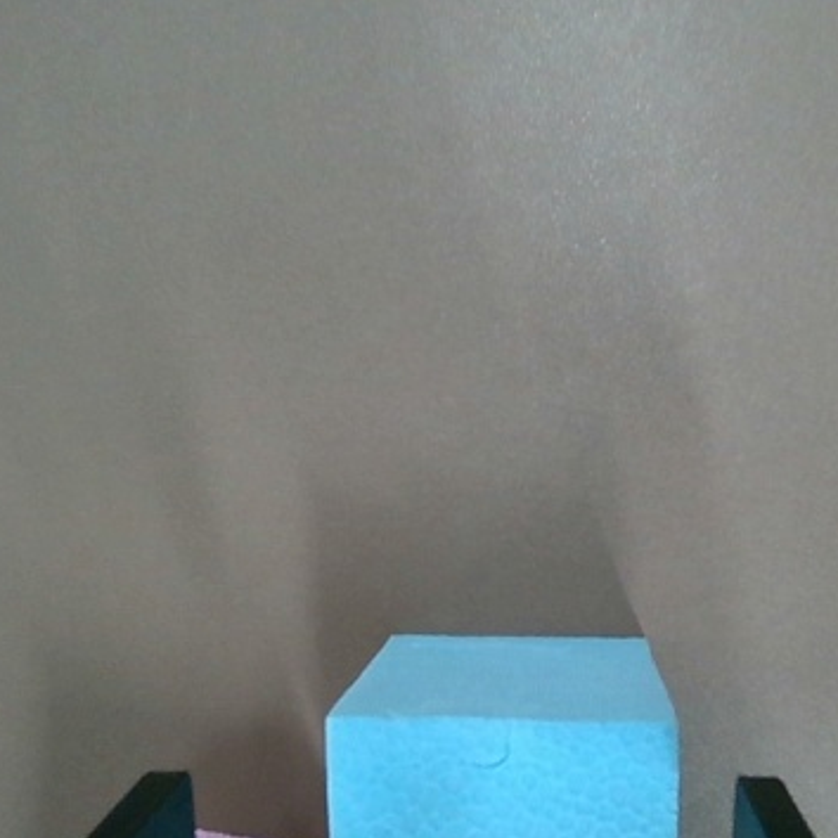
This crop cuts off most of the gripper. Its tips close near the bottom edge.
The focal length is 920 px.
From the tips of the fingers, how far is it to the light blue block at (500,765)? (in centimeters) 2 cm
